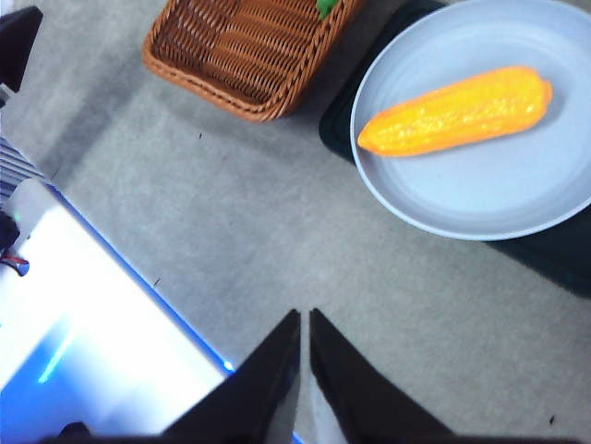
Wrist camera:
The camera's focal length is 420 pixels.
the light-blue plate seen at (479, 199) to the flat black tray seen at (553, 250) straight line - 6.1cm.
distant one of the yellow-orange corn seen at (456, 111), the spot at pixel (150, 67) - The spot at pixel (150, 67).
which farther the brown wicker basket seen at (249, 46) vs the spot at pixel (179, 427) - The brown wicker basket seen at (249, 46).
dist the yellow-orange corn seen at (456, 111) to the brown wicker basket seen at (249, 46) - 24.6cm.
depth diff the spot at pixel (319, 107) - the light-blue plate seen at (479, 199) - 8.7cm.
the flat black tray seen at (553, 250) compared to the spot at pixel (147, 396), nearer - The flat black tray seen at (553, 250).
the spot at pixel (64, 294) / the spot at pixel (150, 67) distance - 25.9cm.
